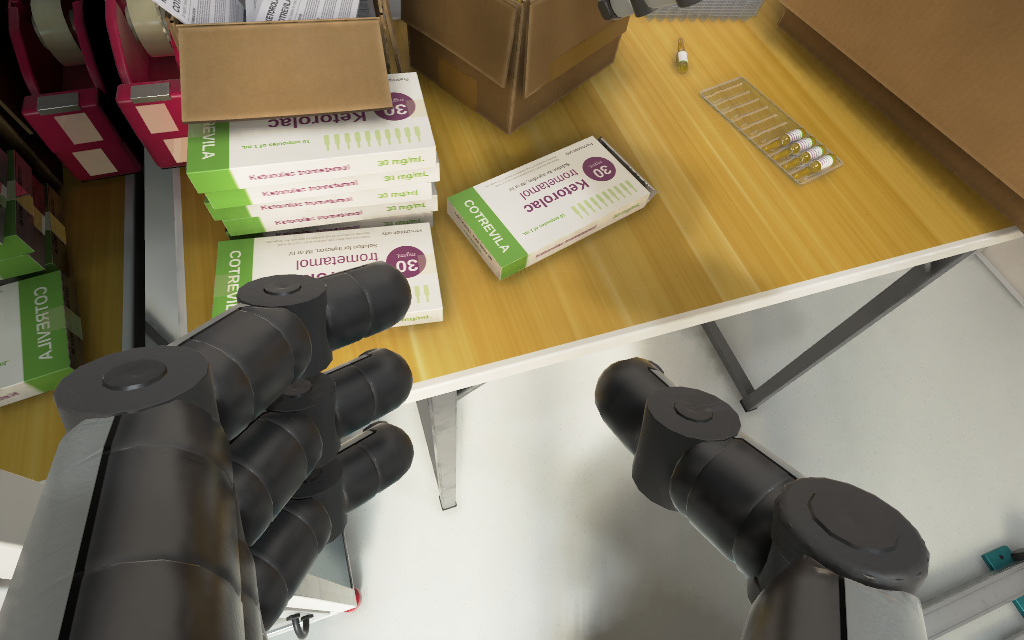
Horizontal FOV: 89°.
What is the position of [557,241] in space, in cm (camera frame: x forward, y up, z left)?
(39.4, 5.9, -3.4)

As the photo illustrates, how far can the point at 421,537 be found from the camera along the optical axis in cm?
94.2

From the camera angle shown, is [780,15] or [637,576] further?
[637,576]

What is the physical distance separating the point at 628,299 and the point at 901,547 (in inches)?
12.45

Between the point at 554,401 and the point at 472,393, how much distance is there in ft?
0.562

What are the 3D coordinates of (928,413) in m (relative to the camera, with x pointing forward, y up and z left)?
(1.166, -0.207, -0.923)

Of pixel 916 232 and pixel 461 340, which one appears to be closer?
pixel 461 340

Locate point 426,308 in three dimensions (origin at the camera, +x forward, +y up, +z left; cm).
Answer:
(35.2, 0.8, 5.7)

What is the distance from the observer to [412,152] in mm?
331

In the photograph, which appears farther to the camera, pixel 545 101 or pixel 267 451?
pixel 545 101

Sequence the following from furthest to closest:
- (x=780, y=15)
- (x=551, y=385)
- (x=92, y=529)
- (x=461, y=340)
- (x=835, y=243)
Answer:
(x=551, y=385), (x=780, y=15), (x=835, y=243), (x=461, y=340), (x=92, y=529)

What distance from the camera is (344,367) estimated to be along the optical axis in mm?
121

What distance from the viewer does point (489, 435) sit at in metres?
1.047

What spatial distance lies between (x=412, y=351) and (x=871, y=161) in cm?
46.3

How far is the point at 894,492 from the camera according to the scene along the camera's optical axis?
1.067m

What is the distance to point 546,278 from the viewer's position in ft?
1.292

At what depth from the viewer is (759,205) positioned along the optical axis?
453mm

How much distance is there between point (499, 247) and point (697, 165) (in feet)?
0.702

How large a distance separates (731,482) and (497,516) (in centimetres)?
94.1

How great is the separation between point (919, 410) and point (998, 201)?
889 mm

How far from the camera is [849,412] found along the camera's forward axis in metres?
1.149

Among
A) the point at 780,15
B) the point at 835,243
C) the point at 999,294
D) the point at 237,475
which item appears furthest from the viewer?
the point at 999,294

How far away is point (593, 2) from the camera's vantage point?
42.6 cm
